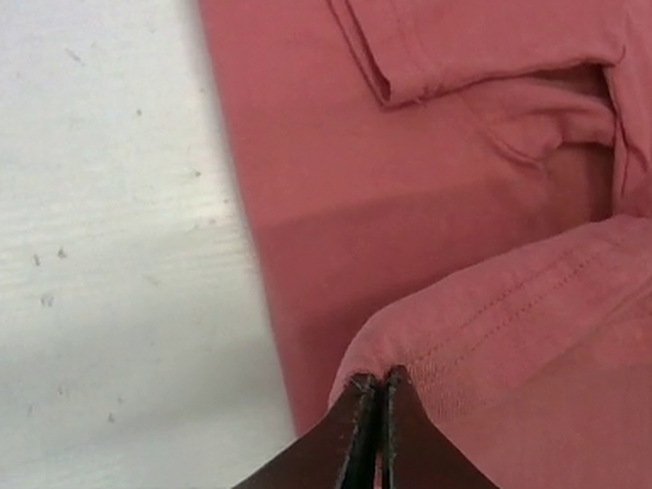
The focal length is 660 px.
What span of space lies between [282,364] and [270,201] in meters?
0.058

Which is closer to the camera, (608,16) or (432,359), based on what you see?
(432,359)

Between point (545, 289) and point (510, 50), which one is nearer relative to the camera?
point (545, 289)

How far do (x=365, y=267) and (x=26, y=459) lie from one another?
13.1 cm

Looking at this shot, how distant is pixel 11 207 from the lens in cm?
23.1

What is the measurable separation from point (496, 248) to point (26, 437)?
0.179 m

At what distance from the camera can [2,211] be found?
0.756 ft

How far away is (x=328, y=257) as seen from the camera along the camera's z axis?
243 millimetres

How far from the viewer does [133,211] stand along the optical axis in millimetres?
237

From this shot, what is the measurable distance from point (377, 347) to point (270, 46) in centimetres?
13.8

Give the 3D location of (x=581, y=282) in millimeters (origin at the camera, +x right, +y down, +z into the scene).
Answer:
(67, 10, 168)

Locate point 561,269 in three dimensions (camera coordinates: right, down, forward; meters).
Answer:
(0.061, 0.006, 0.167)

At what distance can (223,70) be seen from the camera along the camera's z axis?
243 millimetres

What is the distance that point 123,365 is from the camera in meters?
0.234

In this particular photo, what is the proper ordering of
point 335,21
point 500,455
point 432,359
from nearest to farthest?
point 432,359 < point 500,455 < point 335,21

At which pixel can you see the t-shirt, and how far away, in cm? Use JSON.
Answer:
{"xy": [505, 26], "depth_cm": 25.5}

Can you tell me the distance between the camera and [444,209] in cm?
25.1

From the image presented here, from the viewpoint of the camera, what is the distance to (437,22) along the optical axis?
0.828ft
